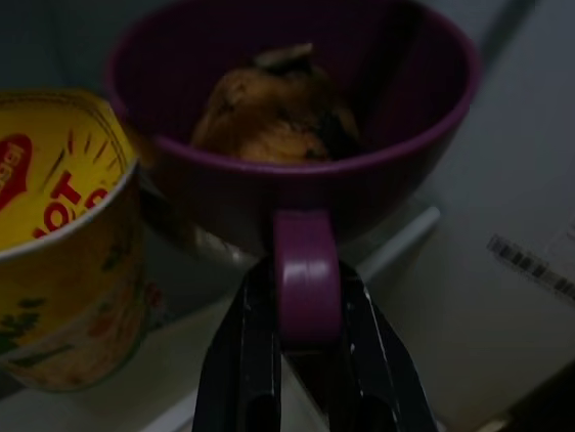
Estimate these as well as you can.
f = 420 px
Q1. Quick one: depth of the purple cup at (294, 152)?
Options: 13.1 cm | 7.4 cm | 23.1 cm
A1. 13.1 cm

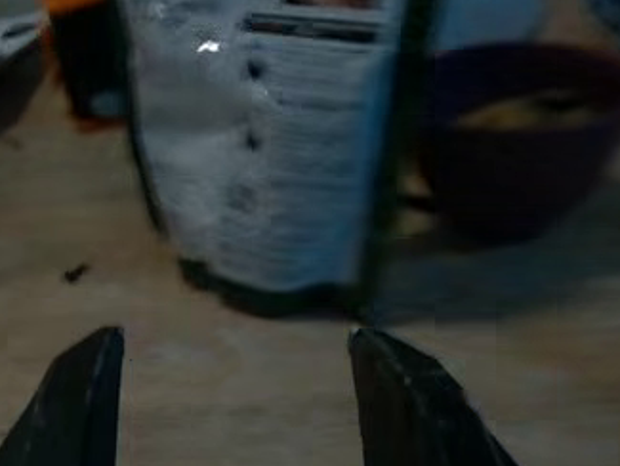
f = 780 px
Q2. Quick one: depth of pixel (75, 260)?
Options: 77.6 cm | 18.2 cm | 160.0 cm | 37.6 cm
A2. 37.6 cm

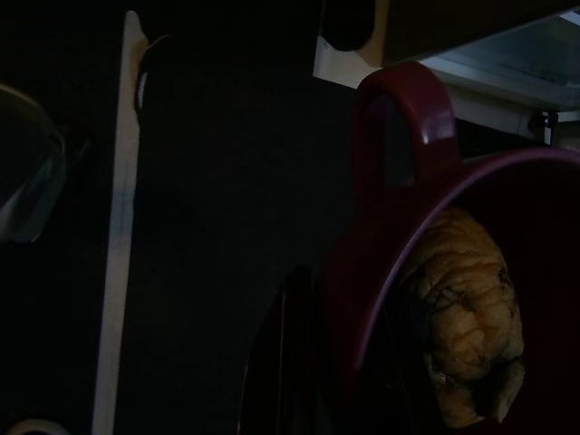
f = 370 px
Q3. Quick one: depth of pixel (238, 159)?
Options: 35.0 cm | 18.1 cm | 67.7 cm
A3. 67.7 cm

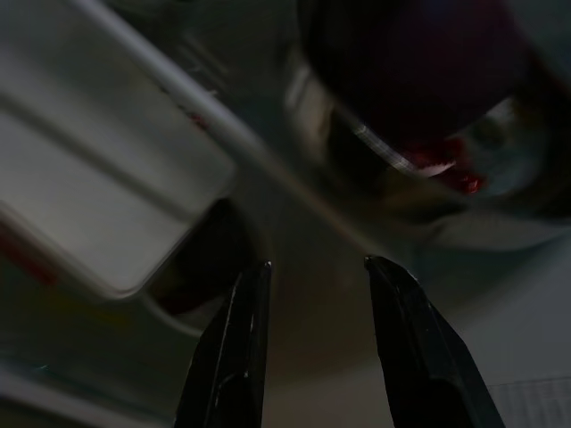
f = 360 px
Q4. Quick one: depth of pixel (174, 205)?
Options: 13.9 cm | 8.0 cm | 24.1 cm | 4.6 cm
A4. 24.1 cm

